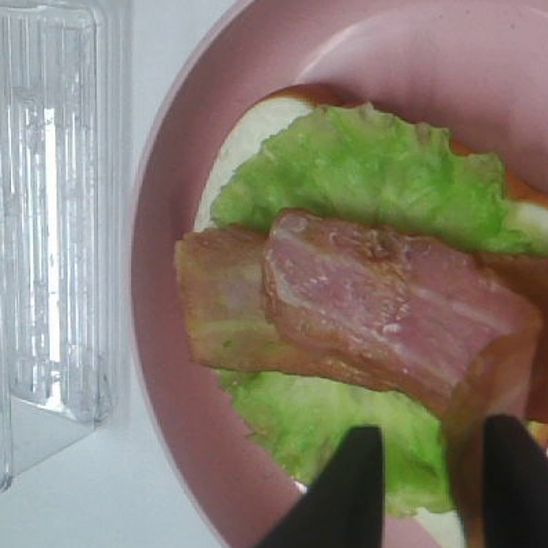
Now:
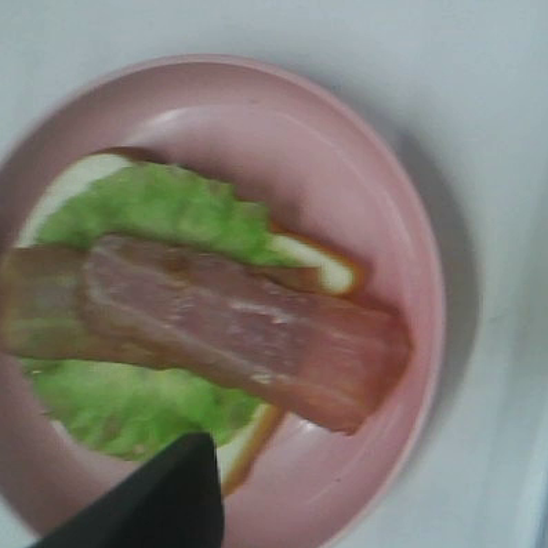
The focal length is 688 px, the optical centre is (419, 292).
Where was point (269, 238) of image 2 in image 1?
[508, 208]
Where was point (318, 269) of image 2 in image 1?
out of view
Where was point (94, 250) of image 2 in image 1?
[274, 234]
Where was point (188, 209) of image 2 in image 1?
[390, 170]
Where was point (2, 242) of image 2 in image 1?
[179, 221]
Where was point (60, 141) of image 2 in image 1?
[225, 84]
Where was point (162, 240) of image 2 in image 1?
[360, 217]
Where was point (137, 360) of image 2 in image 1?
[343, 378]
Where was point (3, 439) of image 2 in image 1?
[209, 454]
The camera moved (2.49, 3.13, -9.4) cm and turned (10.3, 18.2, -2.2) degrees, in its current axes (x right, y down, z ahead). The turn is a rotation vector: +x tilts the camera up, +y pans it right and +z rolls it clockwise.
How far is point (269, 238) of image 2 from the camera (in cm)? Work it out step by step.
Match in image 1: (508, 208)
Lens distortion: small
Without the rotation = (508, 208) rotated by (-10.3, -18.2, 2.2) degrees = (288, 332)
Parallax in y = 332 − 238 = 94 px
Pixels from centre = 332 − 292 = 40 px
Depth = (focal length × move down − pixels from centre × move ahead) ÷ parallax = (688 × 3.13 − 40 × (-9.4)) ÷ 94 = (2153.44 − (-376)) ÷ 94 = 2529.44 ÷ 94 = 26.9 cm
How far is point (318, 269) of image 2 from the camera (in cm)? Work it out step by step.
Match in image 1: out of view, so can't triangulate
Depth by eye ≈ 26.8 cm
